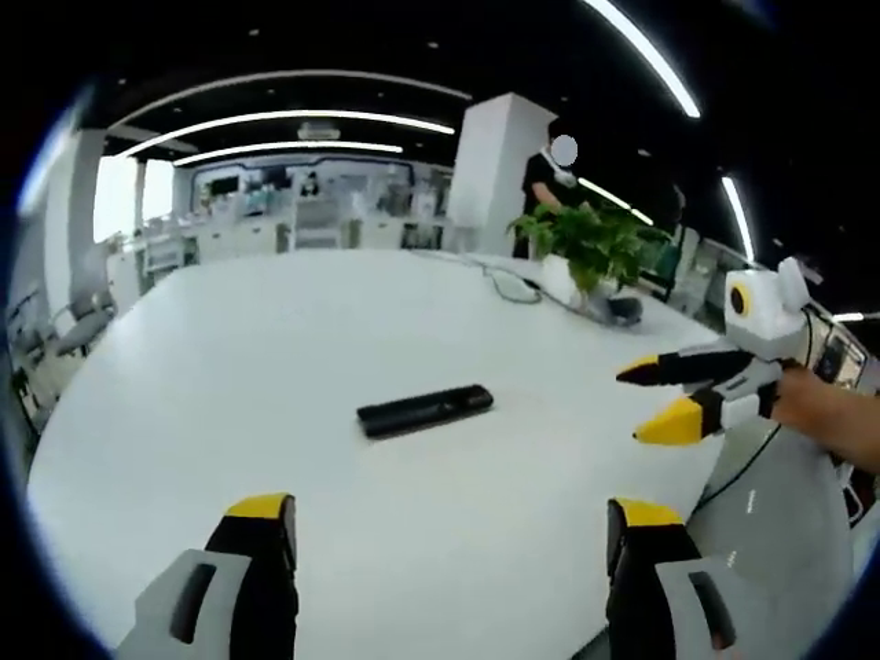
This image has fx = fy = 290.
Suppose a detector swapped the horizontal pixel positions of the black remote control and the potted green plant, with x growing rightward. Would the x-value it gives the black remote control be too large or too small? too large
If the image were spun a whole turn in its own plane, would the black remote control lie to the left or right of the potted green plant? left
